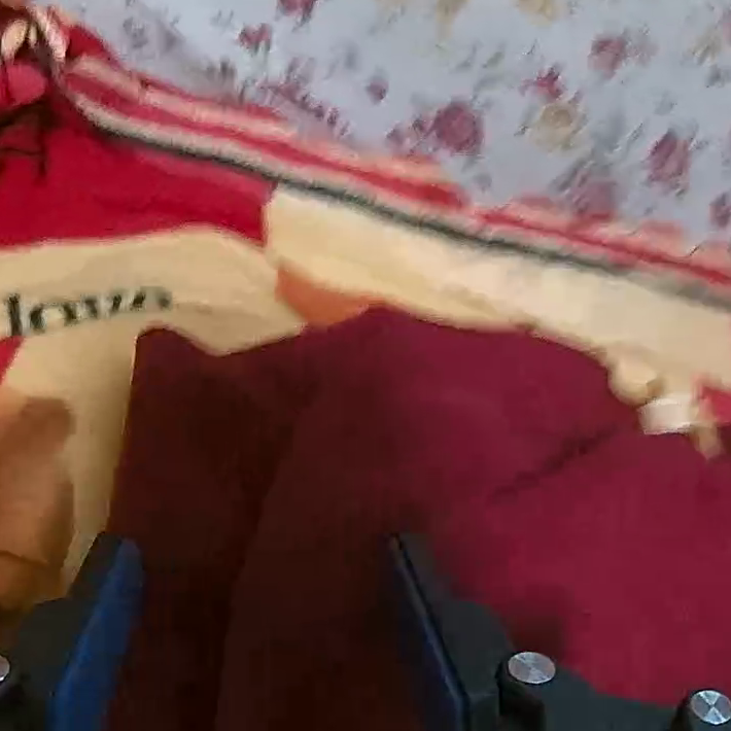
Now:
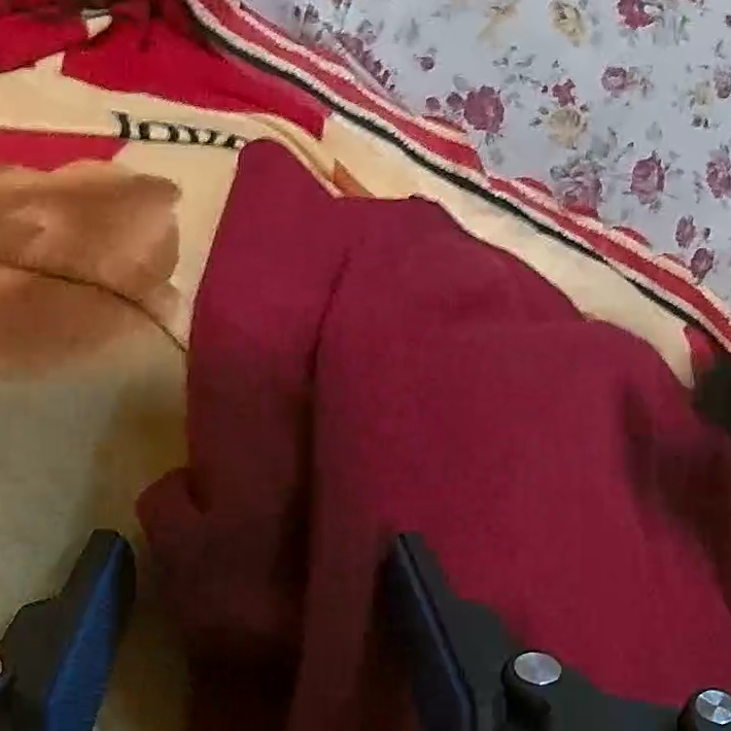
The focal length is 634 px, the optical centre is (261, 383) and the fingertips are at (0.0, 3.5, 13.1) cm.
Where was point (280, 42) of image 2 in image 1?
[200, 115]
